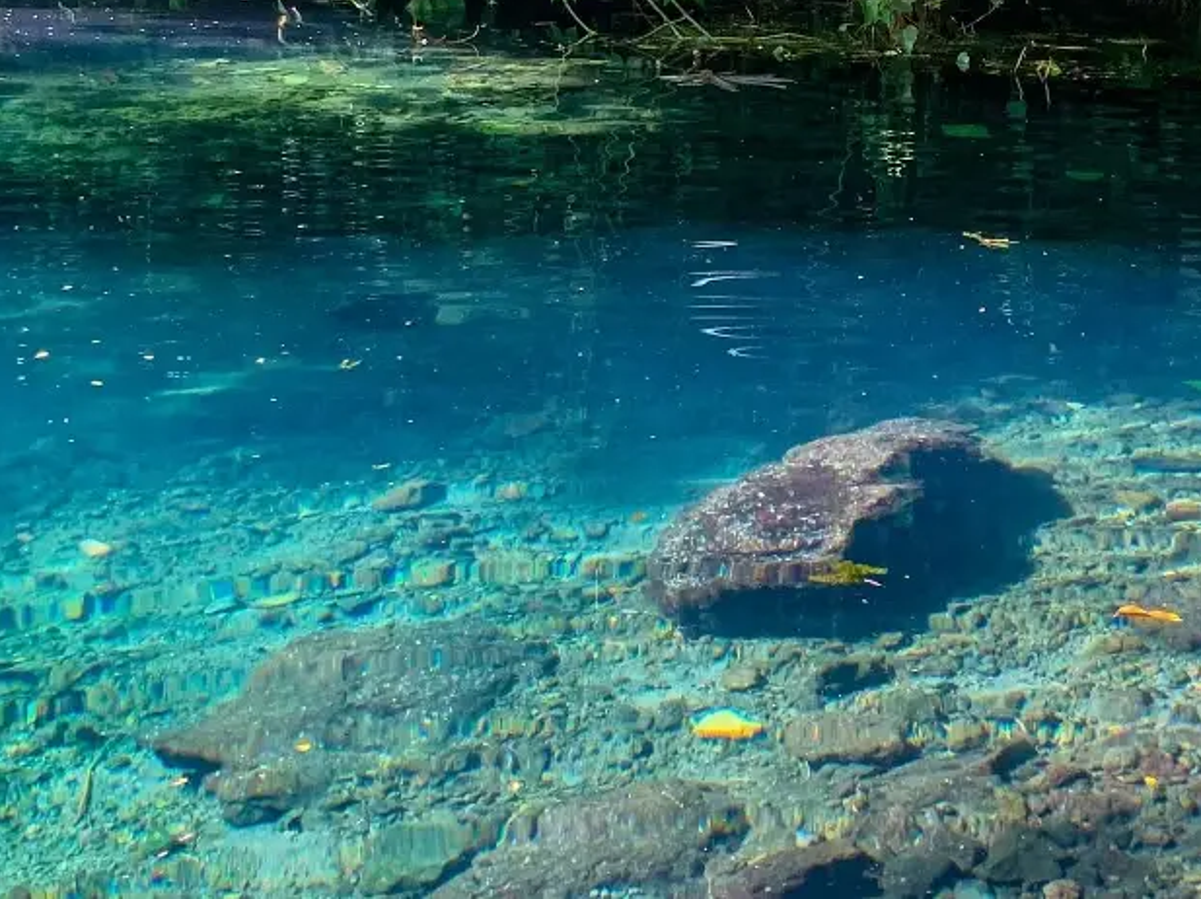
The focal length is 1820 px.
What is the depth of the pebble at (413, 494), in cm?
278.7
